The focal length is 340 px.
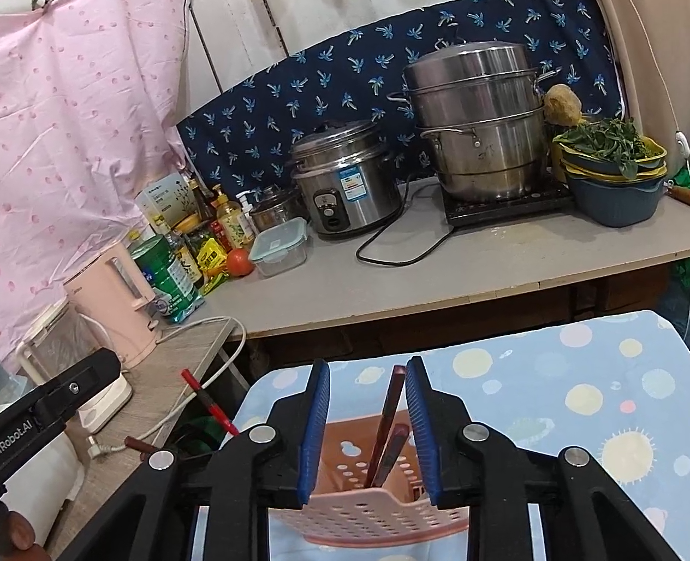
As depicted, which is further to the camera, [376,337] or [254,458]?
[376,337]

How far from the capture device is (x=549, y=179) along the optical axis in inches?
24.70

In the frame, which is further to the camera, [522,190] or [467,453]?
[522,190]

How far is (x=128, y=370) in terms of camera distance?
24.42 inches

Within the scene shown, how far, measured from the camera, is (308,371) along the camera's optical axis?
551 mm

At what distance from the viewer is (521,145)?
563 millimetres

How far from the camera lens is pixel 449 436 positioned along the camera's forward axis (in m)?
0.077

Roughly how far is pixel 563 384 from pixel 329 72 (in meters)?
0.971

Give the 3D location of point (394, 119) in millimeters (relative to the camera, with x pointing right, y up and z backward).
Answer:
(144, 484, -931)

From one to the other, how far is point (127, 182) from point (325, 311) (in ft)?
2.671

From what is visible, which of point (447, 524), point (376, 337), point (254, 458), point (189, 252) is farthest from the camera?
point (189, 252)

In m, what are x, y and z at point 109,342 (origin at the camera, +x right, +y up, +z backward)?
(-0.507, -0.129, -0.590)

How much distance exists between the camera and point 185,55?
3.235 ft

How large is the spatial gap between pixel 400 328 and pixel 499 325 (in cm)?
20.5

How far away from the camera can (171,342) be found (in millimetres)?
666

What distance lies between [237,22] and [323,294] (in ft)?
3.399

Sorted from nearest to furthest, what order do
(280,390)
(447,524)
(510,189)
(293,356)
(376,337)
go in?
(447,524)
(280,390)
(510,189)
(376,337)
(293,356)

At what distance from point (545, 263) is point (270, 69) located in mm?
939

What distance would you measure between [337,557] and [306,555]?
36 millimetres

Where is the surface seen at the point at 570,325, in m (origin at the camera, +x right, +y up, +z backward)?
(0.319, -0.063, -0.401)

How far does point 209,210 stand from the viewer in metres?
1.039

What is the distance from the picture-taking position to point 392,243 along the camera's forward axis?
741 millimetres
